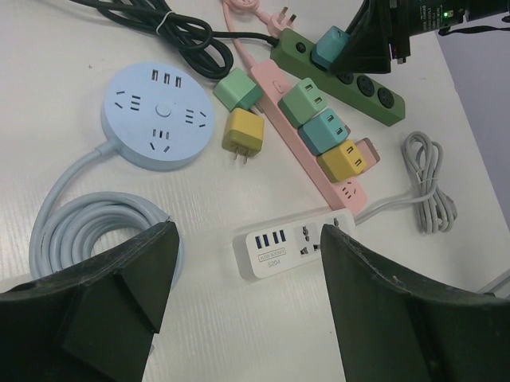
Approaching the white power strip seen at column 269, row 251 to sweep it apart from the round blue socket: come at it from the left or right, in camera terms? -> Left
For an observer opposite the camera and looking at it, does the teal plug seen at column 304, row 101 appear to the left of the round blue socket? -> Yes
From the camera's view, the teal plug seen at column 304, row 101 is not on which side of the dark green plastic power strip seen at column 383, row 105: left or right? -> Right
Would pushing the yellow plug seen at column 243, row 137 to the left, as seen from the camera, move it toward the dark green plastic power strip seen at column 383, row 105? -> No
